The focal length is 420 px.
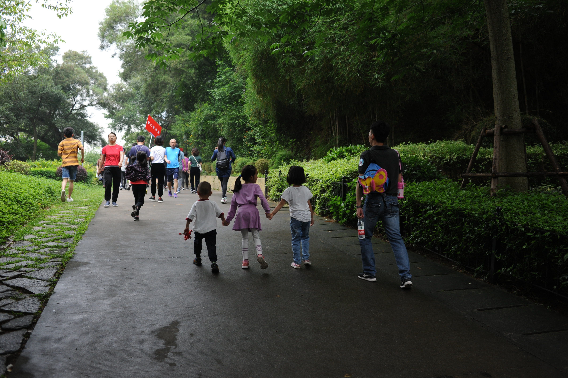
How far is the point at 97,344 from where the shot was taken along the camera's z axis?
9.41 ft

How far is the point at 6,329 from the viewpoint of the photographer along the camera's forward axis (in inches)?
119

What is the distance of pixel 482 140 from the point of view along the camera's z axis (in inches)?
233

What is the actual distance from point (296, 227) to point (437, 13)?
5547mm

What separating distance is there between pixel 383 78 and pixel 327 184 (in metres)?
3.03

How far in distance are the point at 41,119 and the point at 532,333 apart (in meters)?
47.8

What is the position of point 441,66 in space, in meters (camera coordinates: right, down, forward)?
(3.85, -3.01, 10.23)

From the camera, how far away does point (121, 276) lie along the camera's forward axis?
175 inches

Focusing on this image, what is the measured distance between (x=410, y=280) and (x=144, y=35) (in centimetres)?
640

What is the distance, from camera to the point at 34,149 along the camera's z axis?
136ft

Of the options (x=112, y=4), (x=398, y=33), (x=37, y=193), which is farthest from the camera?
(x=112, y=4)

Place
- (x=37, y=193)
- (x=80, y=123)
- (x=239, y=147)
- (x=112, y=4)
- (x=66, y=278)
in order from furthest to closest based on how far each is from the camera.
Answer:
(x=80, y=123), (x=112, y=4), (x=239, y=147), (x=37, y=193), (x=66, y=278)

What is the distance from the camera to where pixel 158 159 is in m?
11.1

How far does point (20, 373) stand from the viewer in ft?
8.13

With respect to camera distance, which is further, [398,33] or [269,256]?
[398,33]

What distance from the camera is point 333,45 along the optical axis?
30.1 ft

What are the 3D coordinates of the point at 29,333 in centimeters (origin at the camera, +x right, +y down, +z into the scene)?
(-184, 104, 302)

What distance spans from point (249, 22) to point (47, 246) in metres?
5.13

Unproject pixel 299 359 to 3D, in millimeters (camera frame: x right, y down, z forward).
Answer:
(103, 1123, 2750)

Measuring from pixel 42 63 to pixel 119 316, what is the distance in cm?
1958

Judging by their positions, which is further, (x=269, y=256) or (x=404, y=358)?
(x=269, y=256)

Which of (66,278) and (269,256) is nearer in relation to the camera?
(66,278)

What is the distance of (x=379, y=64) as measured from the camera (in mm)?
9406
